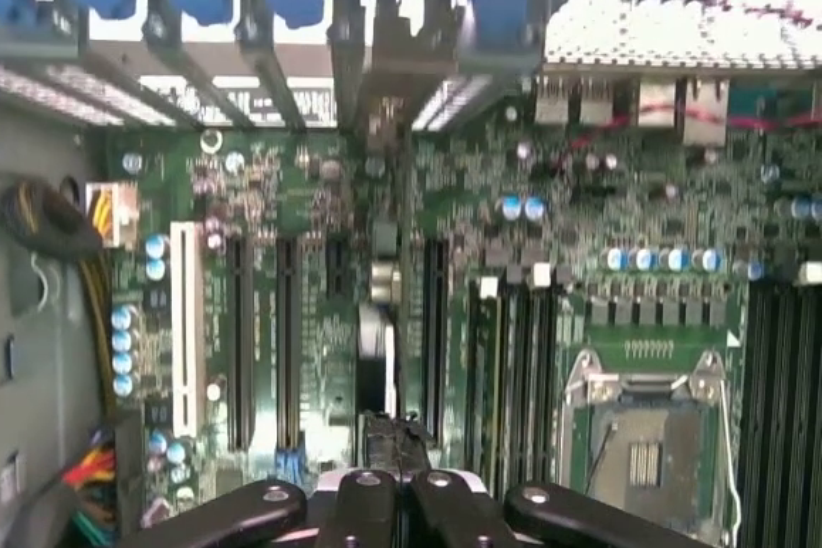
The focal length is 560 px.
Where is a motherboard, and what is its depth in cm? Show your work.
Position in the image: (520, 283)
Edges: (114, 304), (745, 314)
Span in the image = √((745 − 114)² + (314 − 304)²) = 631 px
Real span ≈ 27.2 cm
Distance from the camera = focal length × real span / span in the image = 560 × 27.2 / 631 = 24.1 cm
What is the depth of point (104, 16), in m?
0.117
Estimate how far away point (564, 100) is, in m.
0.218
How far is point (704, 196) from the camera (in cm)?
23.9
